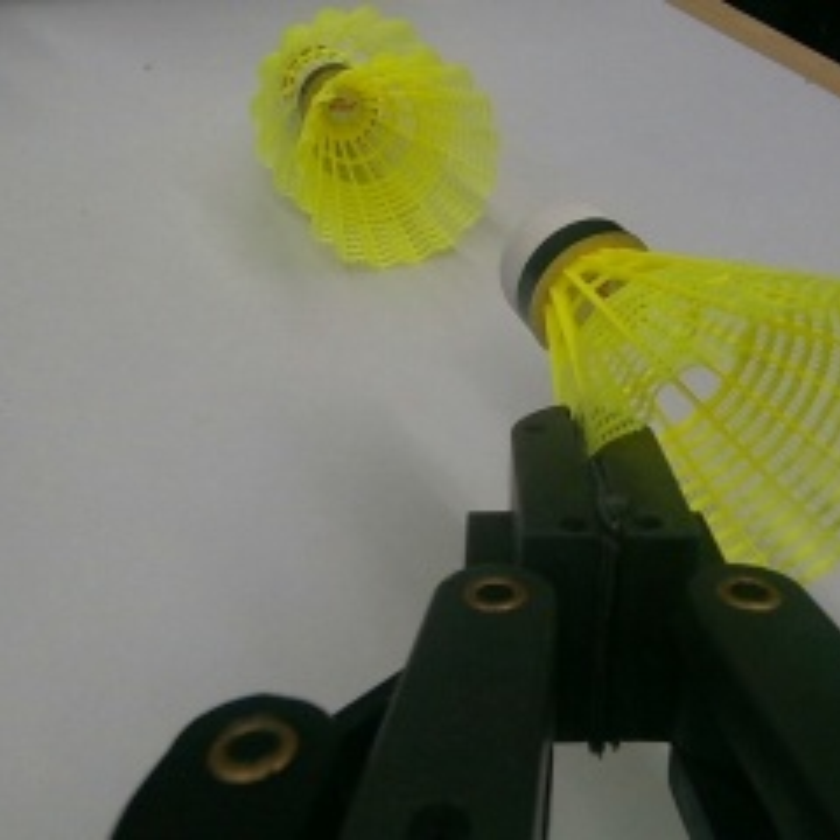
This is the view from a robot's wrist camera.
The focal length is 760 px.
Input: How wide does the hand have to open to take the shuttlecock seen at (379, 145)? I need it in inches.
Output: I'd estimate 3.1 inches.
